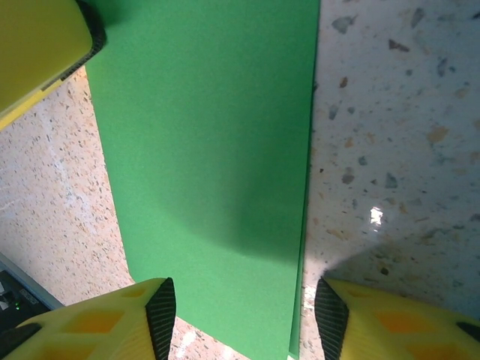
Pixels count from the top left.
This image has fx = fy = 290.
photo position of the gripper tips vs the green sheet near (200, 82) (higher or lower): lower
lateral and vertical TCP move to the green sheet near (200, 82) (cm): 1 to the left; 6 up
